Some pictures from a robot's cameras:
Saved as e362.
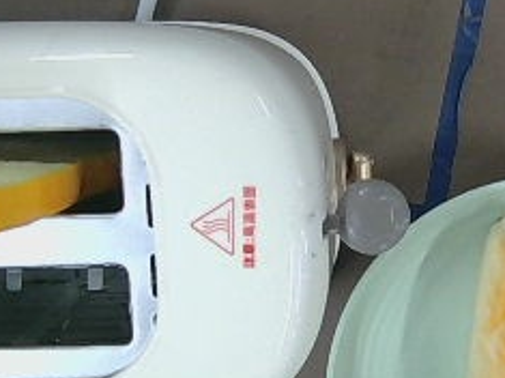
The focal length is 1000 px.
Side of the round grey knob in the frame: right.
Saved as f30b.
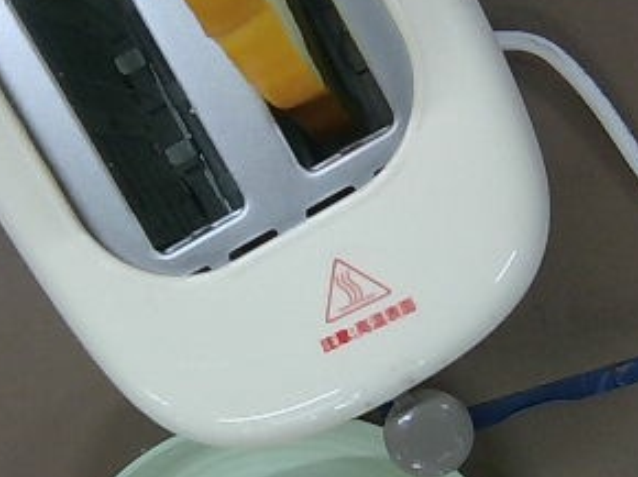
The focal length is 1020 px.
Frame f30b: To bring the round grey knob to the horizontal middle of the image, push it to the left.
